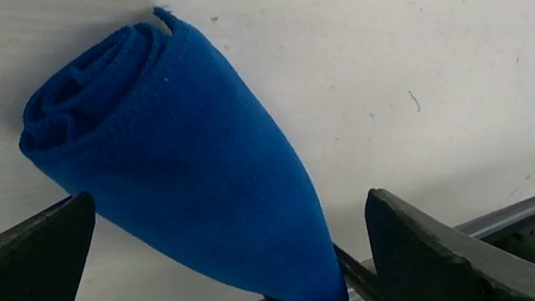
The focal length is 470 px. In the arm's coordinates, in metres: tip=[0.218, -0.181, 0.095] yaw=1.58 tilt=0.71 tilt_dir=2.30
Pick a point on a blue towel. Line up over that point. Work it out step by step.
Blue towel: pixel (148, 126)
Where the gripper would land: (188, 157)
Offset right in the picture ≈ -0.013 m
Offset up in the picture ≈ 0.014 m
Picture right, in the arm's axes = (cos(yaw), sin(yaw)) = (cos(1.58), sin(1.58)) = (-0.009, 1.000)
Picture up, in the arm's axes = (-sin(yaw), cos(yaw)) = (-1.000, -0.009)
Move = offset right × picture right + offset up × picture up = -0.013 × (-0.009, 1.000) + 0.014 × (-1.000, -0.009) = (-0.014, -0.013) m
Target = tip + move = (0.218, -0.181) + (-0.014, -0.013) = (0.204, -0.194) m
Distance to move = √((-0.014)² + (-0.013)²) = 0.019 m
Lined up before the move (within 0.02 m)? 0.019 < 0.02, so yes
